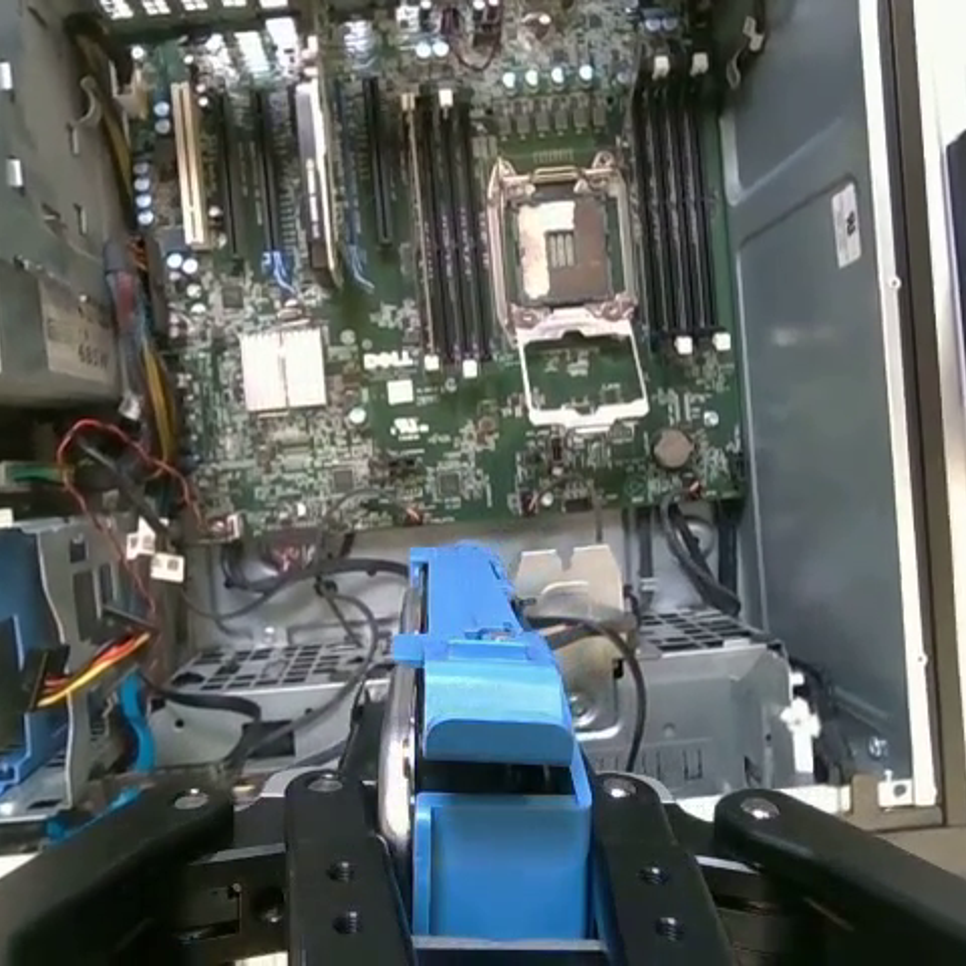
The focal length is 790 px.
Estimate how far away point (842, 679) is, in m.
0.35
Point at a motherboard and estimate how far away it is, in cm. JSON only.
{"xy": [433, 260], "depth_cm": 43.1}
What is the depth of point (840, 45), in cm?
30.7
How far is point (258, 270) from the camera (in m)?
0.44
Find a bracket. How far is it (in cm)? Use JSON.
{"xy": [484, 745], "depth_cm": 9.5}
